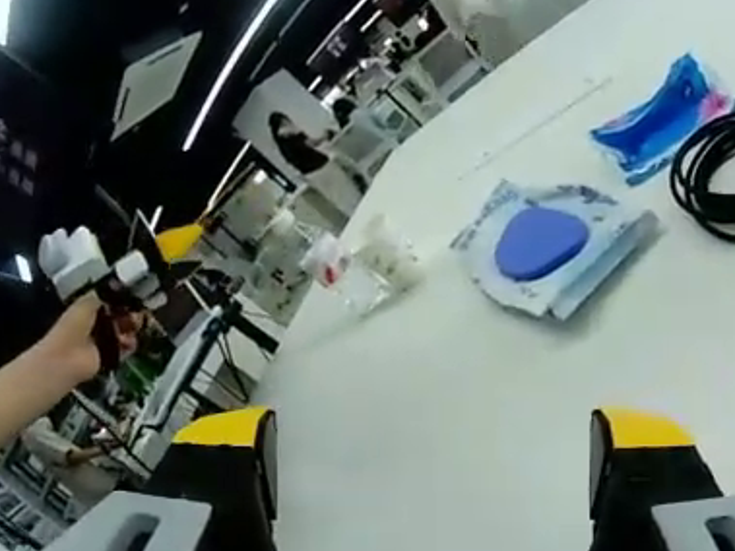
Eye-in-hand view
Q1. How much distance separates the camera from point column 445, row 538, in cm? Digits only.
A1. 22.0

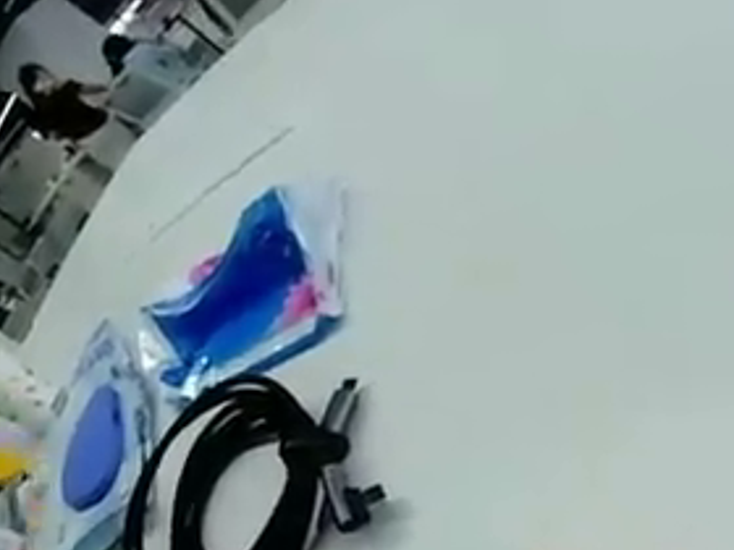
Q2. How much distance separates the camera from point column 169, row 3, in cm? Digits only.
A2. 325.2

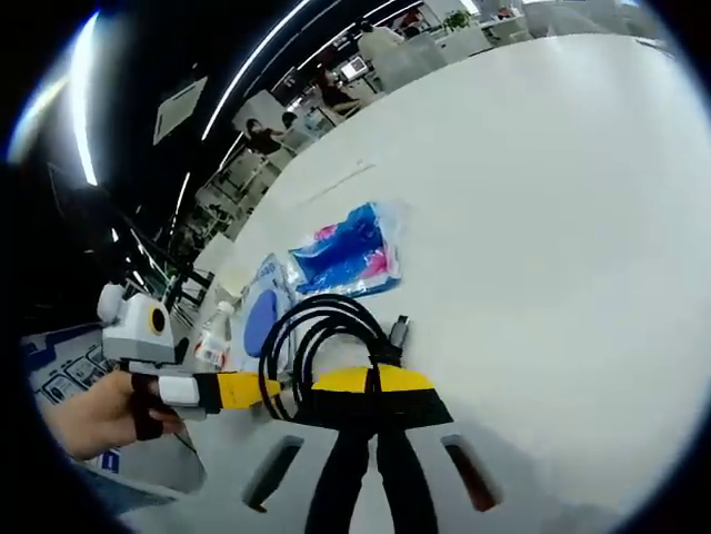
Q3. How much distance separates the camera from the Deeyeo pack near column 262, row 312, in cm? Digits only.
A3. 29.7

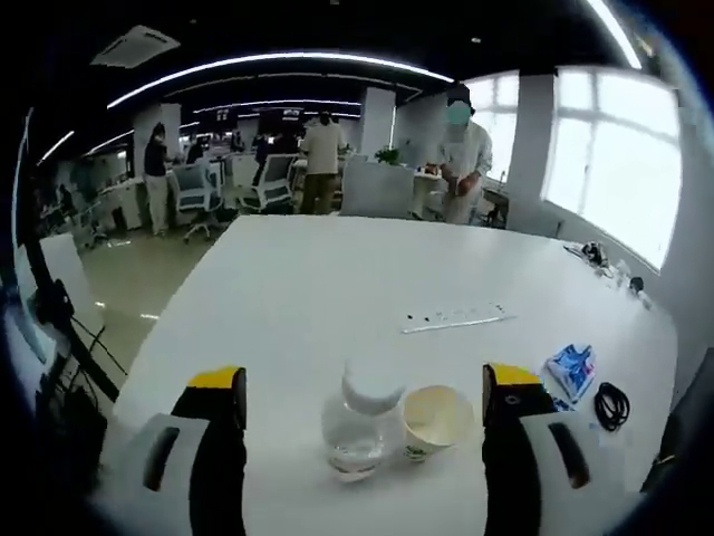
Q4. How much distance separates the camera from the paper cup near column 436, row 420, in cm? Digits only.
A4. 21.0

